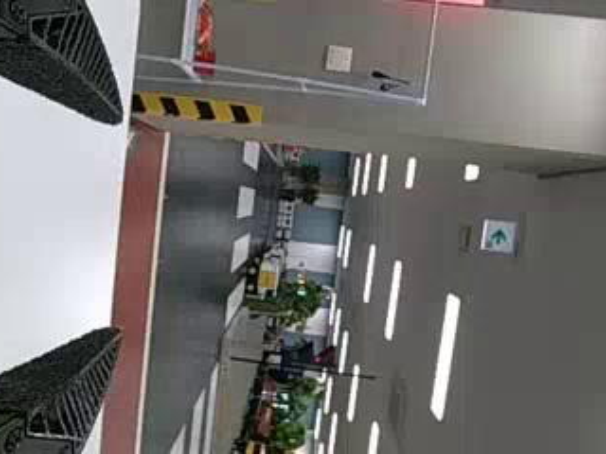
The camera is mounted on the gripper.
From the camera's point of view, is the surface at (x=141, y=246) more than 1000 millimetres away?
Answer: yes
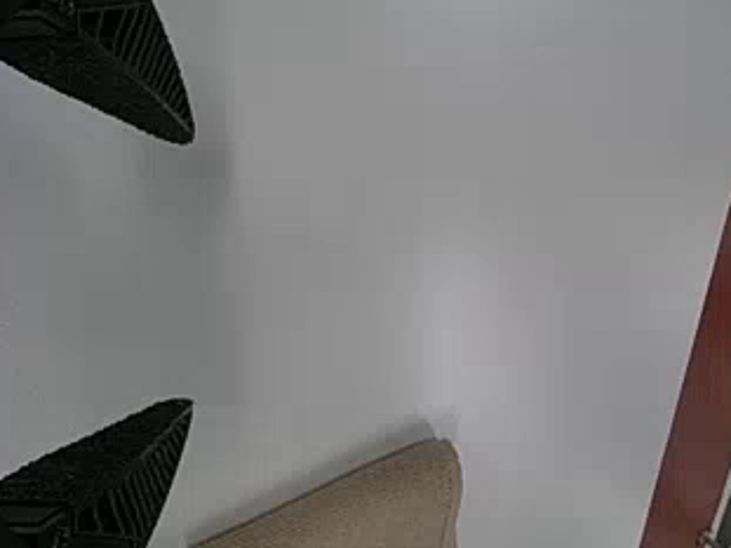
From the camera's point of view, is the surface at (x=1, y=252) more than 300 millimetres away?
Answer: no
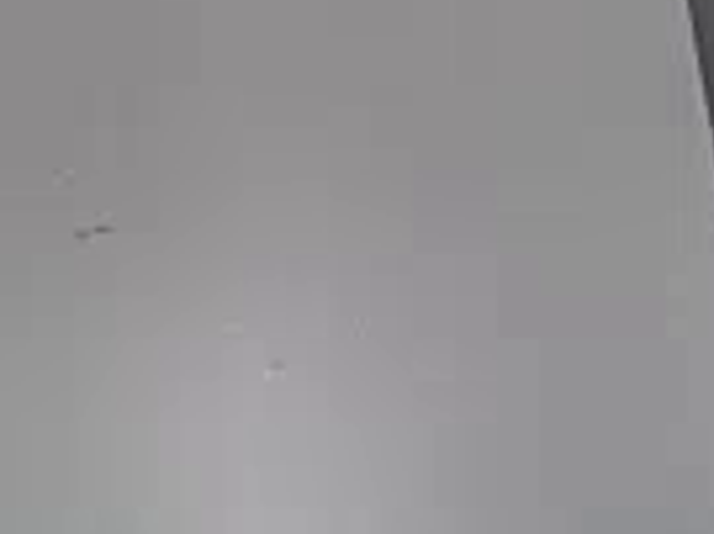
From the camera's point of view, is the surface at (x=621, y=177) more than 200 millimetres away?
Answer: yes
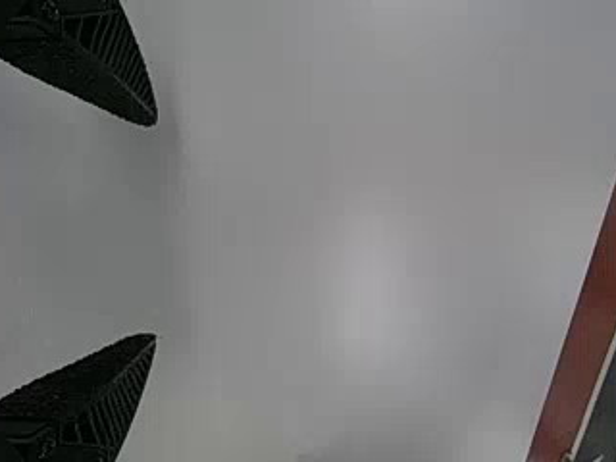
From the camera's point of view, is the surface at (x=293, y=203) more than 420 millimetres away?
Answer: no
